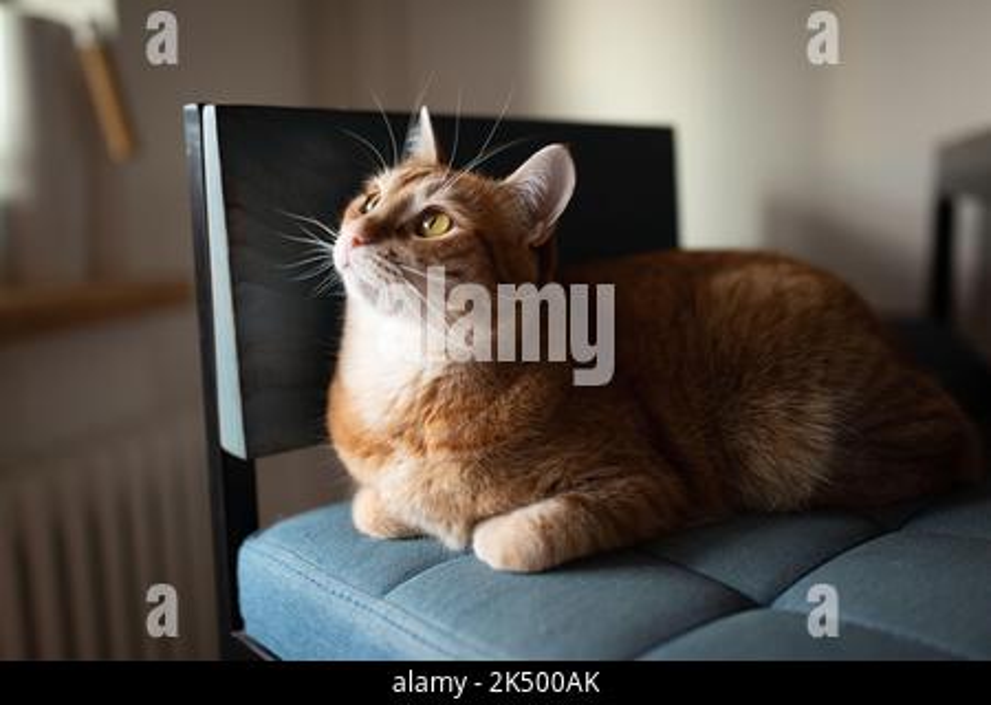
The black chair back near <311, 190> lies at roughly 83 centimetres from the camera.
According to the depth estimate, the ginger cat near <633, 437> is 80 centimetres from the camera.
